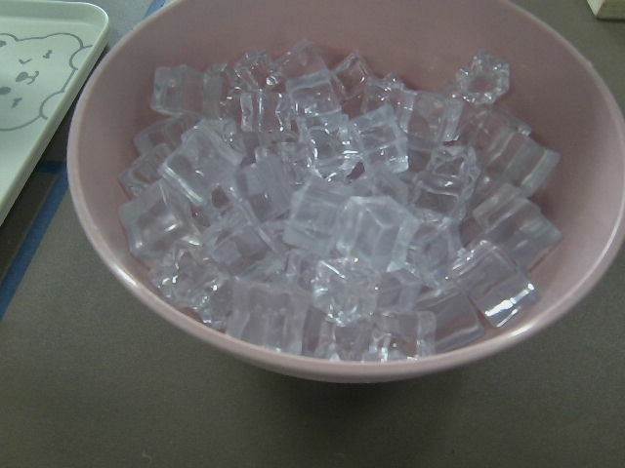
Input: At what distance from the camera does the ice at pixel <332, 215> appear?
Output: 7.1 inches
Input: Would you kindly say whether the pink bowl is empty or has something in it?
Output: The pink bowl has plenty of things in it and is not empty.
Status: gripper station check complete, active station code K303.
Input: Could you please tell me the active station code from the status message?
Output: The active station code is K303.
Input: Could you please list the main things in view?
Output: A pink bowl, clear ice-like cubes, a white tray with a cartoon face, blue tape, a dark grey surface
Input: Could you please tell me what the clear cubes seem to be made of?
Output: They seem to be made of clear plastic or acrylic, made to look like ice.
